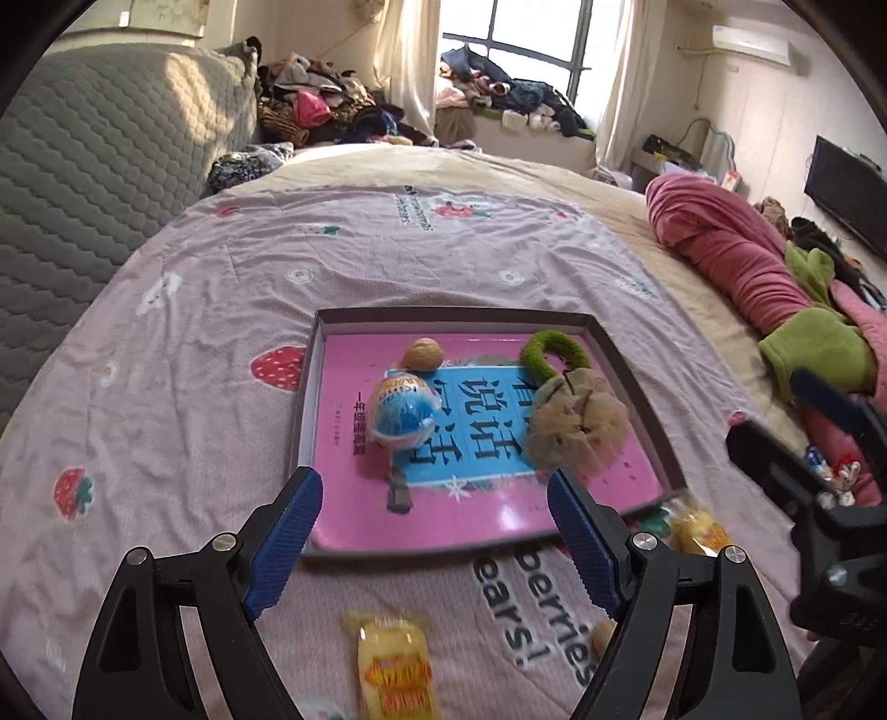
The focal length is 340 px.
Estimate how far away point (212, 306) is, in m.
0.338
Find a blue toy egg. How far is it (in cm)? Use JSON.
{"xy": [402, 413], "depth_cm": 21.7}
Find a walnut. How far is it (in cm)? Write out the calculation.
Position in the image: (423, 355)
Opposite edges: (405, 349), (442, 362)
Apparent span = √((442 − 405)² + (362 − 349)²) = 39 px
Actual span ≈ 3.5 cm
Distance from the camera = focal length × actual span / apparent span = 340 × 3.5 / 39 = 30.5 cm
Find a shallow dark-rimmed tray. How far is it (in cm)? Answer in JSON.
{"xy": [455, 317], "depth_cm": 34.6}
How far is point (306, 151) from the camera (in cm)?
110.2
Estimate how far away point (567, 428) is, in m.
0.241
